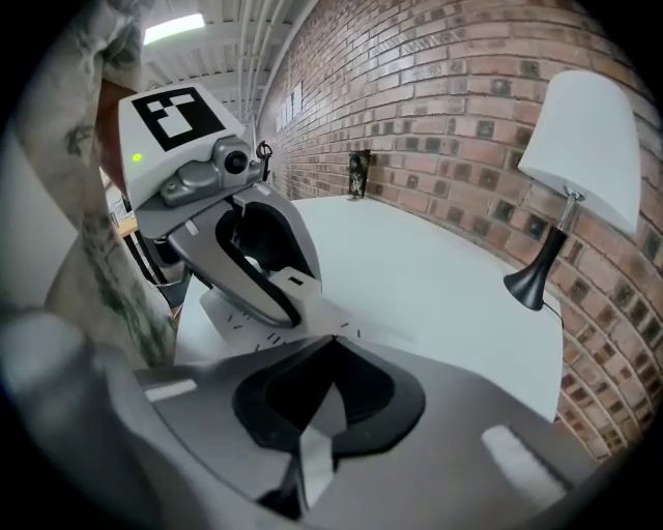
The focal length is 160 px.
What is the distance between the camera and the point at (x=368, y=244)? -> approximately 29.8 cm
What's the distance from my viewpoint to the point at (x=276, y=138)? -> approximately 192.5 cm
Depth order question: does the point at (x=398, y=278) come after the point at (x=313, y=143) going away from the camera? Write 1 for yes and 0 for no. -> 0
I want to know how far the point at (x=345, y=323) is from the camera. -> approximately 15.2 cm
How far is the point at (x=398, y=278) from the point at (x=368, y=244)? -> approximately 10.4 cm
